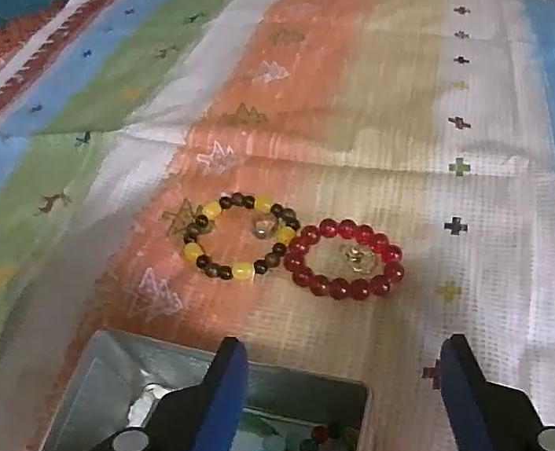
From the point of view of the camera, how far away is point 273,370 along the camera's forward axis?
203mm

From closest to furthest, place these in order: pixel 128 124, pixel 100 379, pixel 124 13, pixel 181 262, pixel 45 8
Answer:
pixel 100 379 < pixel 181 262 < pixel 128 124 < pixel 124 13 < pixel 45 8

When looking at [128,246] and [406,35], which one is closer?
[128,246]

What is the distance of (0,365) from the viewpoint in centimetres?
28.6

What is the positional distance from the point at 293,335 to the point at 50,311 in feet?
0.57

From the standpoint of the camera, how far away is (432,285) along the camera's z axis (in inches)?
11.26

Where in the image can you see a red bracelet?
(344, 290)

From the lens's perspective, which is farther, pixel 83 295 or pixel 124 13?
pixel 124 13

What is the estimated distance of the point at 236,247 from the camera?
1.097 ft

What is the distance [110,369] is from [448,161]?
276 millimetres

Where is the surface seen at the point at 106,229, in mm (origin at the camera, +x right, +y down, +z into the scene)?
(-132, 2, 357)

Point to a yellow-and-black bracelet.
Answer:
(240, 271)

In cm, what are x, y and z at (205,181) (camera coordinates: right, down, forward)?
(-5.7, -3.5, 38.0)

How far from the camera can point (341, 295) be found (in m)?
0.29

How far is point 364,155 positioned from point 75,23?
54.5 cm

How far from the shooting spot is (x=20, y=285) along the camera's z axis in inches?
13.07

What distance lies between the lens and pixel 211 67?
49.3 cm

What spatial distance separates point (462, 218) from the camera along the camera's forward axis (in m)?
0.32

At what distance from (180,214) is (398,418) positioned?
214 mm
